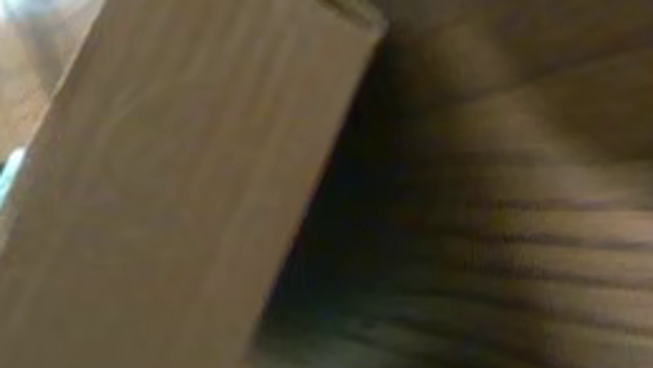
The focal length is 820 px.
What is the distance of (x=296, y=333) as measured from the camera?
21.2 centimetres

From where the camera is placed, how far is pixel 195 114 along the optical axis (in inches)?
4.33

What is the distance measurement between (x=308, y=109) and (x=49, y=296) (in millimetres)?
45

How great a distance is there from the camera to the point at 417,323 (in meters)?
0.150

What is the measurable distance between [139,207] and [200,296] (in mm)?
14

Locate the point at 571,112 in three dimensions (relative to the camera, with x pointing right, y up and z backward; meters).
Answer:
(0.028, 0.008, -0.100)

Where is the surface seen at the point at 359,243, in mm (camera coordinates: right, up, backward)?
(6, -12, -161)

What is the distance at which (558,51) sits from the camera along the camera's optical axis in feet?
0.323

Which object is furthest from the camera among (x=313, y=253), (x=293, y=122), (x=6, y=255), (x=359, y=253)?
(x=313, y=253)

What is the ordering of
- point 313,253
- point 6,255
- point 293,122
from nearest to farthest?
point 6,255 → point 293,122 → point 313,253

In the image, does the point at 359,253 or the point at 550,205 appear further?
the point at 359,253

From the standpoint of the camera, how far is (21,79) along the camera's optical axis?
543mm

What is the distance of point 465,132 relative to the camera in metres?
0.119

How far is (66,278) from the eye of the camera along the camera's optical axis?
9.9 centimetres

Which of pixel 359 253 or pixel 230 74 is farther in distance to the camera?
pixel 359 253

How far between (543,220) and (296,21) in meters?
0.043

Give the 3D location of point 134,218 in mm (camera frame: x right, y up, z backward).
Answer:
(-25, -4, -105)

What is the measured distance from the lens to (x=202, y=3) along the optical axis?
0.366ft

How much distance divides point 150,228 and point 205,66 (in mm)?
23

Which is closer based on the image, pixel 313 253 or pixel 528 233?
pixel 528 233

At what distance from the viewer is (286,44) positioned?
117 millimetres

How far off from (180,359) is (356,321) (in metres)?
0.073
